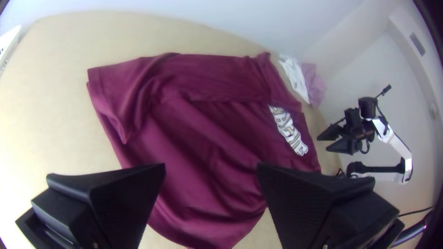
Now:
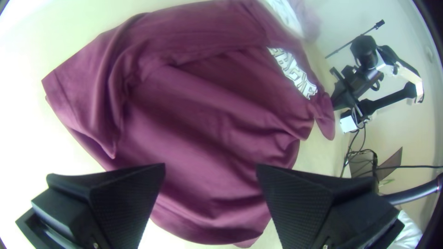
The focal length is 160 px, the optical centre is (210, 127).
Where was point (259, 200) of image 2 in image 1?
[228, 220]
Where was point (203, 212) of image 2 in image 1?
[177, 213]
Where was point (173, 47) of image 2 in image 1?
[191, 86]
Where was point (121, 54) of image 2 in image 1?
[152, 78]
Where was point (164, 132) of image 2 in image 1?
[166, 143]
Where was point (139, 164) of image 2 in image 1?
[140, 159]
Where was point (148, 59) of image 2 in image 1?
[170, 89]
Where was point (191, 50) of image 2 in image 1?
[204, 92]
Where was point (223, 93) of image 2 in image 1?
[219, 131]
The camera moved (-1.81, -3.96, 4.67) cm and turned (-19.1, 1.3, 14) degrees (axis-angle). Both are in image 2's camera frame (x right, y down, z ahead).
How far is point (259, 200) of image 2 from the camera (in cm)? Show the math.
Match in image 1: (228, 220)
Lens distortion: too large to triangulate
Estimated depth ≈ 17.9 cm
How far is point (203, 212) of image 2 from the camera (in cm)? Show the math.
Match in image 1: (177, 213)
Lens distortion: too large to triangulate
Estimated depth ≈ 15.4 cm
